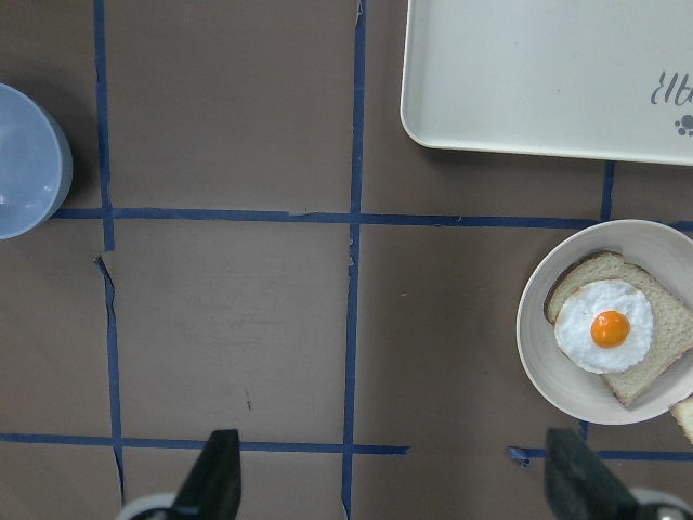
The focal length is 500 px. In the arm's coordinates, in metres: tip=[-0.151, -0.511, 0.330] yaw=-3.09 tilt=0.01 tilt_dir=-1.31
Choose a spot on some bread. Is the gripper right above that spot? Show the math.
Bread: at (672, 338)
Spot straight below the gripper: (365, 285)
Offset right in the picture ≈ 0.292 m
Offset up in the picture ≈ -0.053 m
Picture right, in the arm's axes = (cos(yaw), sin(yaw)) = (cos(-3.09), sin(-3.09)) = (-0.999, -0.052)
Picture up, in the arm's axes = (-sin(yaw), cos(yaw)) = (0.052, -0.999)
Move = offset right · picture right + offset up · picture up = 0.292 · (-0.999, -0.052) + (-0.053) · (0.052, -0.999) = (-0.294, 0.038) m
Target = tip + move = (-0.151, -0.511) + (-0.294, 0.038) = (-0.445, -0.473) m
Length of the move = √((-0.294)² + 0.038²) = 0.296 m
Lined up (within 0.02 m)? 0.296 ≥ 0.02, so no
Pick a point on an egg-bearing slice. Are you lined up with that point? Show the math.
Egg-bearing slice: at (604, 322)
Spot straight below the gripper: (365, 285)
Offset right in the picture ≈ 0.221 m
Offset up in the picture ≈ -0.033 m
Picture right, in the arm's axes = (cos(yaw), sin(yaw)) = (cos(-3.09), sin(-3.09)) = (-0.999, -0.052)
Picture up, in the arm's axes = (-sin(yaw), cos(yaw)) = (0.052, -0.999)
Move = offset right · picture right + offset up · picture up = 0.221 · (-0.999, -0.052) + (-0.033) · (0.052, -0.999) = (-0.222, 0.021) m
Target = tip + move = (-0.151, -0.511) + (-0.222, 0.021) = (-0.373, -0.490) m
Length of the move = √((-0.222)² + 0.021²) = 0.223 m
Lined up (within 0.02 m)? 0.223 ≥ 0.02, so no
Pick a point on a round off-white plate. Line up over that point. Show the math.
Round off-white plate: at (653, 246)
Spot straight below the gripper: (365, 285)
Offset right in the picture ≈ 0.272 m
Offset up in the picture ≈ 0.035 m
Picture right, in the arm's axes = (cos(yaw), sin(yaw)) = (cos(-3.09), sin(-3.09)) = (-0.999, -0.052)
Picture up, in the arm's axes = (-sin(yaw), cos(yaw)) = (0.052, -0.999)
Move = offset right · picture right + offset up · picture up = 0.272 · (-0.999, -0.052) + 0.035 · (0.052, -0.999) = (-0.270, -0.049) m
Target = tip + move = (-0.151, -0.511) + (-0.270, -0.049) = (-0.421, -0.560) m
Length of the move = √((-0.270)² + (-0.049)²) = 0.274 m
Lined up already (within 0.02 m)? 0.274 ≥ 0.02, so no
